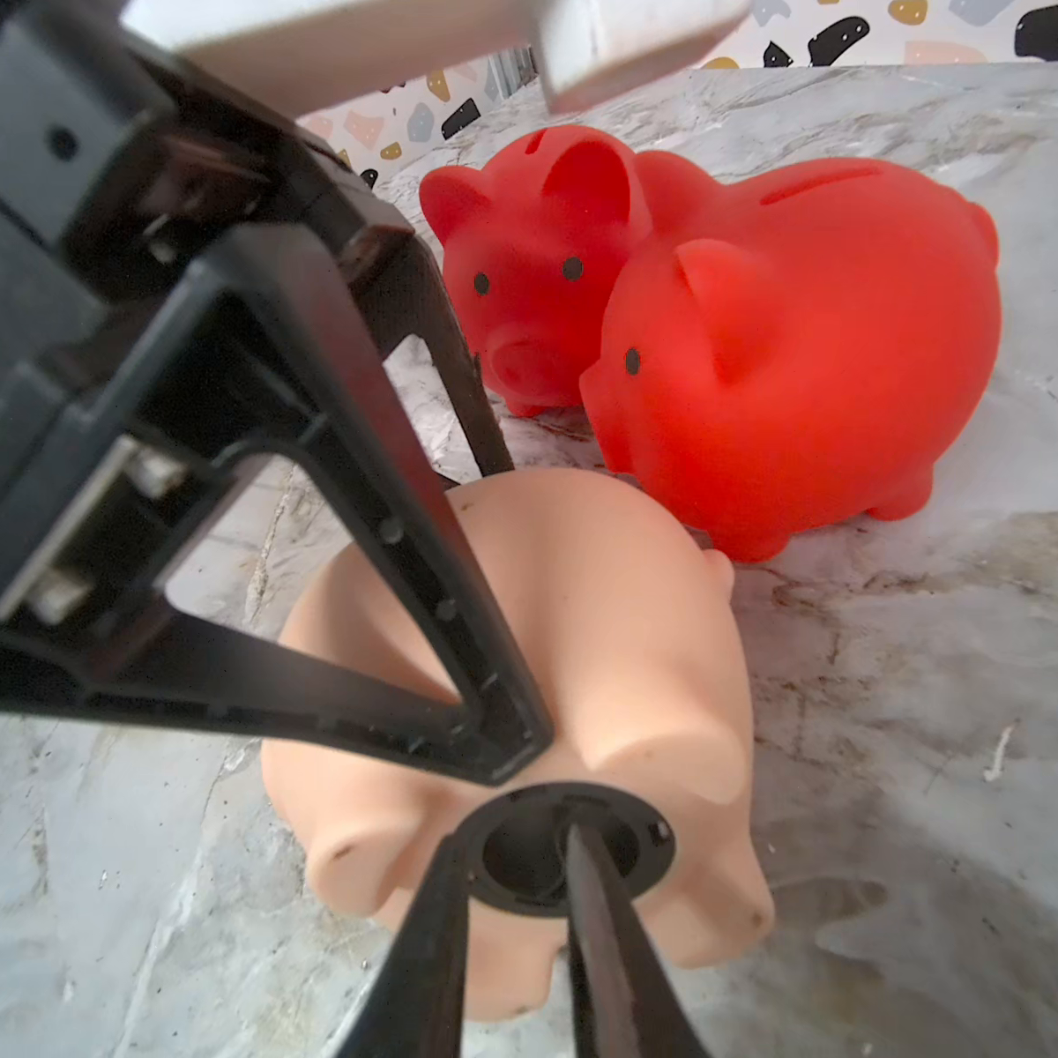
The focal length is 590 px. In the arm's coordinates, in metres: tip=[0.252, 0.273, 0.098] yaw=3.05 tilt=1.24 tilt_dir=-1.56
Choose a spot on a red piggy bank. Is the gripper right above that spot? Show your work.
Red piggy bank: pixel (786, 380)
Where the gripper would land: (557, 902)
Offset right in the image ≈ 0.068 m
Offset up in the image ≈ 0.100 m
Image right, in the arm's axes = (cos(yaw), sin(yaw)) = (cos(3.05), sin(3.05)) = (-0.996, 0.091)
Image up, in the arm's axes = (-sin(yaw), cos(yaw)) = (-0.091, -0.996)
Move = offset right × image right + offset up × image up = 0.068 × (-0.996, 0.091) + 0.100 × (-0.091, -0.996) = (-0.077, -0.093) m
New position = tip + move = (0.252, 0.273) + (-0.077, -0.093) = (0.175, 0.180) m
Distance to move = √((-0.077)² + (-0.093)²) = 0.121 m
Lined up (within 0.02 m)? 0.121 ≥ 0.02, so no
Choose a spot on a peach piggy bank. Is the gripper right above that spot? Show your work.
Peach piggy bank: pixel (610, 589)
Where the gripper would land: (557, 902)
Offset right in the image ≈ 0.020 m
Offset up in the image ≈ 0.040 m
Image right, in the arm's axes = (cos(yaw), sin(yaw)) = (cos(3.05), sin(3.05)) = (-0.996, 0.091)
Image up, in the arm's axes = (-sin(yaw), cos(yaw)) = (-0.091, -0.996)
Move = offset right × image right + offset up × image up = 0.020 × (-0.996, 0.091) + 0.040 × (-0.091, -0.996) = (-0.024, -0.038) m
New position = tip + move = (0.252, 0.273) + (-0.024, -0.038) = (0.228, 0.235) m
Distance to move = √((-0.024)² + (-0.038)²) = 0.045 m
Lined up (within 0.02 m)? 0.045 ≥ 0.02, so no
